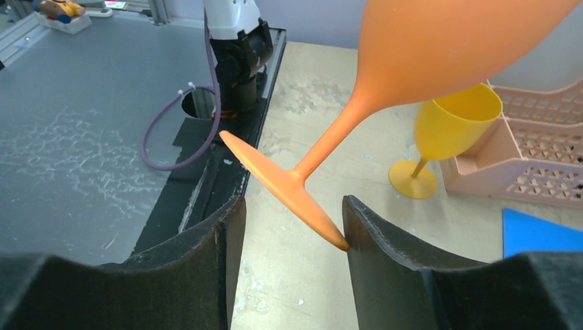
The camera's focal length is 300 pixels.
As viewed by the camera, the gripper fingers sit, relative to the peach slotted organizer at <521, 165>, on the left.
Direction to move the gripper sideways, toward the blue board at <531, 234>: right.
The blue board at <531, 234> is the target; the vertical direction the peach slotted organizer at <521, 165> needs to travel in the image is down.
